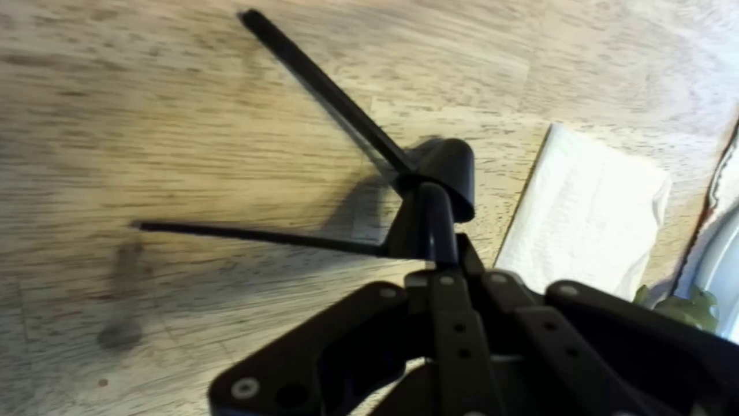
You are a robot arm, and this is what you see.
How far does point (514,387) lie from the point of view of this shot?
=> about 87 mm
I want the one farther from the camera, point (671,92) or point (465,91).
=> point (671,92)
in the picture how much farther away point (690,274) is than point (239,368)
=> about 274 mm
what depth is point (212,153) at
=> about 137 mm
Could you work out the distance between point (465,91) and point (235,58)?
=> about 96 mm
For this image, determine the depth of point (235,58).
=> about 131 mm
